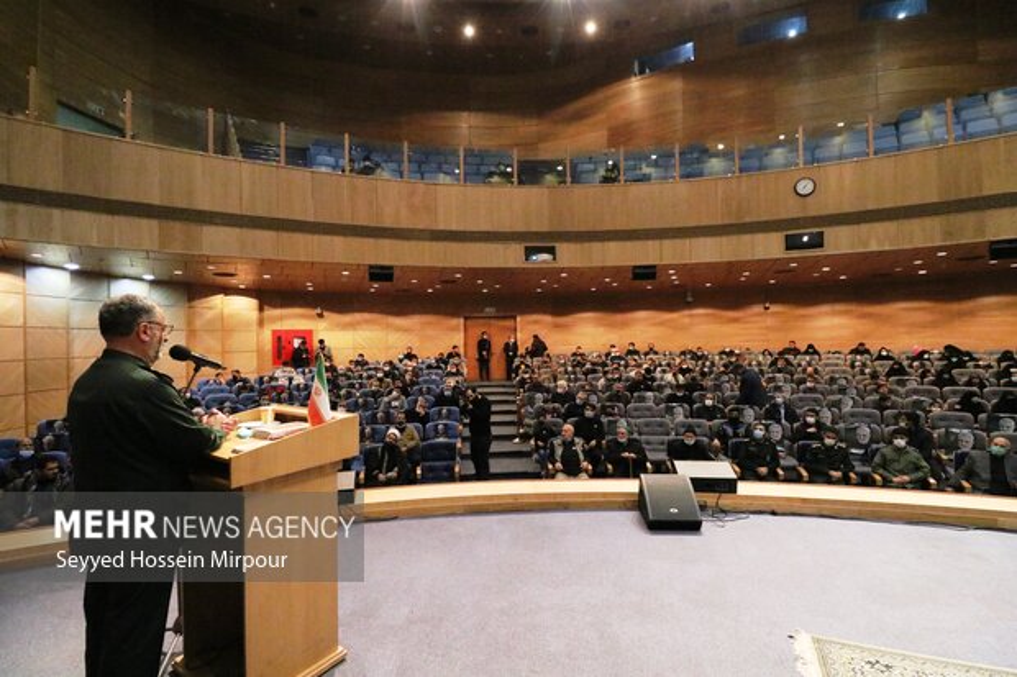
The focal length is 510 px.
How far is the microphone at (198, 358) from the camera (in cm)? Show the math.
Edge pixels: (168, 350), (223, 366)
Actual size parallel to the image plane ≈ 21.7 cm
Size in pixels = √((223 − 168)² + (366 − 350)²) = 57 px
Distance = focal length × actual size / size in pixels = 510 × 21.7 / 57 = 194.2 cm
